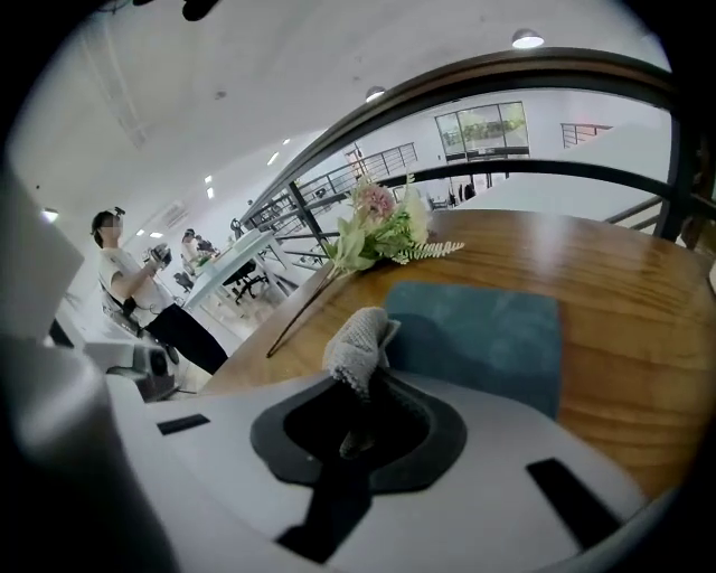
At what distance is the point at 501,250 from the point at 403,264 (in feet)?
0.412

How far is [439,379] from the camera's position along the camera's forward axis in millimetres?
91

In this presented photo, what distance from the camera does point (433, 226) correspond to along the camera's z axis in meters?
0.263

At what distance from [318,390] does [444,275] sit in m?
0.166

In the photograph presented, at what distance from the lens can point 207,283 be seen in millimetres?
860

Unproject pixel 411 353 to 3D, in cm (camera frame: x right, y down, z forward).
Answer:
(3.5, 4.9, 11.2)

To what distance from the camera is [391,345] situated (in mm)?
123

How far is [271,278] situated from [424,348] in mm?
2573

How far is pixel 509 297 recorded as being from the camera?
10.6 cm

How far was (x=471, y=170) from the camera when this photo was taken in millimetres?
309

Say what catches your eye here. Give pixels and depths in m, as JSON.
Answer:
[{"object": "grey cloth", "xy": [359, 341], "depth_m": 0.102}]

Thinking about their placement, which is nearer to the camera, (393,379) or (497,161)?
(393,379)

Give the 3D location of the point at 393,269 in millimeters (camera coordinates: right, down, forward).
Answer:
(43, -20, 224)

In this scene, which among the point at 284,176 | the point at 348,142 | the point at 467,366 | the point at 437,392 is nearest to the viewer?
the point at 437,392

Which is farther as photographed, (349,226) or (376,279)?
(349,226)

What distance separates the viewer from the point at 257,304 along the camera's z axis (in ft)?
6.762

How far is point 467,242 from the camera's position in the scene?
20.2 cm

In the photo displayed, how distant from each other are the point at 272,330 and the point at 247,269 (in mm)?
2582
